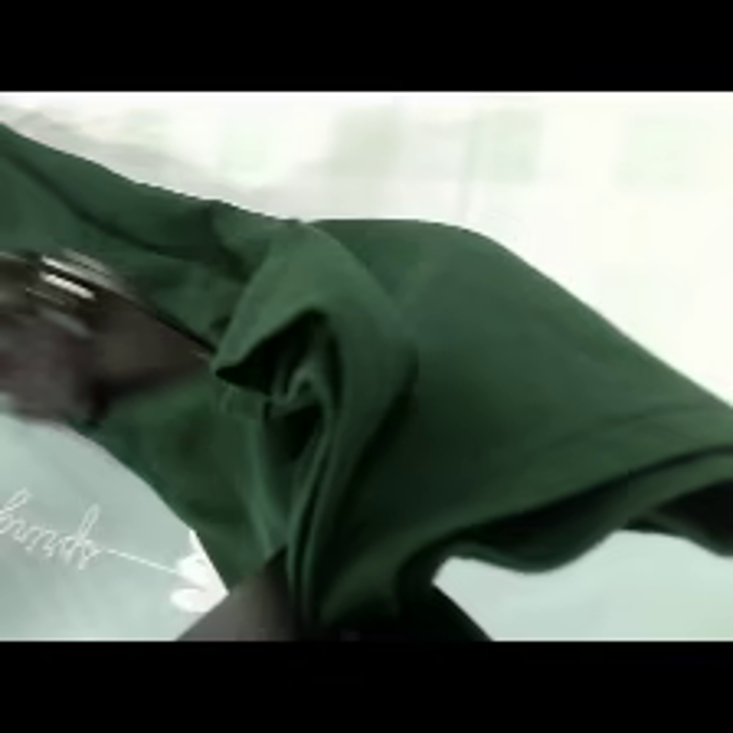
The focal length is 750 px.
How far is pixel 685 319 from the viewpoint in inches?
14.04

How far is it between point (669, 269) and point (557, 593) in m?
0.169

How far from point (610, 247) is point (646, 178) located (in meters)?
0.036

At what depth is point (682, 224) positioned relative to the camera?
0.359 metres

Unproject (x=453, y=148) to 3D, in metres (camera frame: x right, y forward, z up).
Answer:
(0.073, 0.406, 0.140)

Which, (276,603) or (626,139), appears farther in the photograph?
(626,139)

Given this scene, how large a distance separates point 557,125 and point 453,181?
0.058m

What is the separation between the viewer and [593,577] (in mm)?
374

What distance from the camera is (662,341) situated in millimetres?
361

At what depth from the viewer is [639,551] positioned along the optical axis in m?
0.365

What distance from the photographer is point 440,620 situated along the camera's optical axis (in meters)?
0.140

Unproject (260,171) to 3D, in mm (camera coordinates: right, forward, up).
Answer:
(-35, 456, 143)

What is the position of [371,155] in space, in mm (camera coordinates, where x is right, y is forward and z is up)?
(30, 425, 143)

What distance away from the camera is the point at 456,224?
15.88 inches

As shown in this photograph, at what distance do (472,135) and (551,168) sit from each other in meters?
0.046

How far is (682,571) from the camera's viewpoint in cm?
35.6

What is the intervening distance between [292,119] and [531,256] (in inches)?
6.59

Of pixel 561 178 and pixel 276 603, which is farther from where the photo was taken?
pixel 561 178

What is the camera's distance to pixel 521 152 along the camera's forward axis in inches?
15.36

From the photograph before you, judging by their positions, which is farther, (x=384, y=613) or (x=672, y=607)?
(x=672, y=607)

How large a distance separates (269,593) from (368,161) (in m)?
0.331
